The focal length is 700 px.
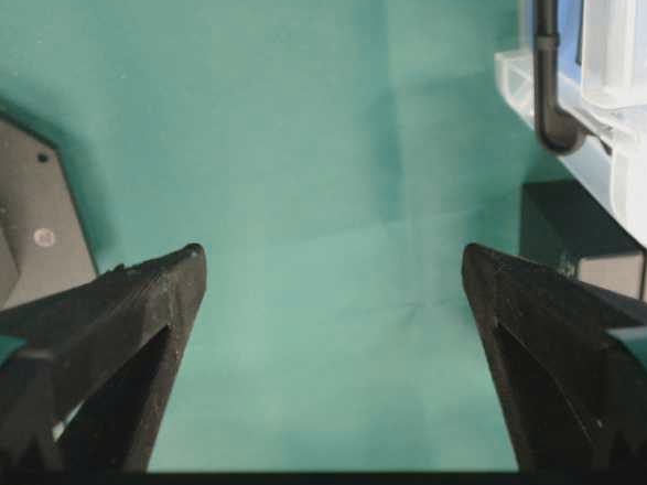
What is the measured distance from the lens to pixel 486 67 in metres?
0.375

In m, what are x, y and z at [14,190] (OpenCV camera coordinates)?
(-0.162, -0.028, 0.368)

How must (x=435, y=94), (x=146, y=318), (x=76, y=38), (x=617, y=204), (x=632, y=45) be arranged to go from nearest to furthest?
(x=146, y=318), (x=632, y=45), (x=617, y=204), (x=76, y=38), (x=435, y=94)

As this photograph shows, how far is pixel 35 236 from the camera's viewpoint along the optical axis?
0.381 meters

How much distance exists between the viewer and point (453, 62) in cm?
37.2

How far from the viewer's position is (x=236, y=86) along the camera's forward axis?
0.367m

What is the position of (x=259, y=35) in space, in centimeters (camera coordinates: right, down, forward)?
(-3.3, -10.5, 35.5)

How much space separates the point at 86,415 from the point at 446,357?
1.187ft

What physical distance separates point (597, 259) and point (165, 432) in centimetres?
30.5

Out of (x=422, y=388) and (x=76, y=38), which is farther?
(x=422, y=388)

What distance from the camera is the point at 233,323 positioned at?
0.440m

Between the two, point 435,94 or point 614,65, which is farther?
point 435,94

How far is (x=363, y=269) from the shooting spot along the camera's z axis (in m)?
0.428

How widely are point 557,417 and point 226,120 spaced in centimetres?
28.2

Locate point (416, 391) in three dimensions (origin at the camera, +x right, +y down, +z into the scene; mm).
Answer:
(63, 102, 479)

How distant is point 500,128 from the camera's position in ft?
1.289

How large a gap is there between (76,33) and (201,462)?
0.302m

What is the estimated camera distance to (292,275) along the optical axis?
0.426 meters

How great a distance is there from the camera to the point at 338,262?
42.4cm

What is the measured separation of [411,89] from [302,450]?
267 millimetres

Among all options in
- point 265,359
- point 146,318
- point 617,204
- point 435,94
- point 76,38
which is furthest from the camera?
point 265,359

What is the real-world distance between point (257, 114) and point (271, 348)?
15.7 centimetres

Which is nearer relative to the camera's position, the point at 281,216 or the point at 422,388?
the point at 281,216
